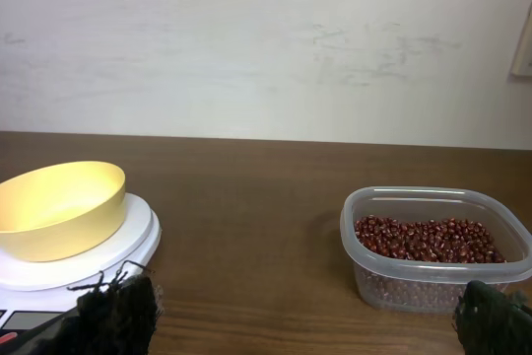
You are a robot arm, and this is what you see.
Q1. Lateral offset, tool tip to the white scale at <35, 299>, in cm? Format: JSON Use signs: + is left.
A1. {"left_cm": 23.1}

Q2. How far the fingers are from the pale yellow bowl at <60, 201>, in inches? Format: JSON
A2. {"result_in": 14.4}

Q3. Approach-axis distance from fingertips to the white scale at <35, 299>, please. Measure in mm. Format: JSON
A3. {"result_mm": 126}

